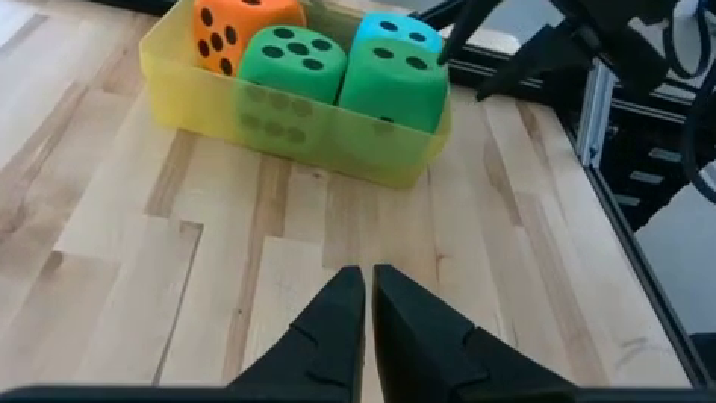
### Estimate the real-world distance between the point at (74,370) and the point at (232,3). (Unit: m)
Somewhere around 0.310m.

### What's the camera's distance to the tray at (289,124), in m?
That's 0.389m.

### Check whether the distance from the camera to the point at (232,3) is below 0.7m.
Yes

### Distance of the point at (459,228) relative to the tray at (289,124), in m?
~0.165m

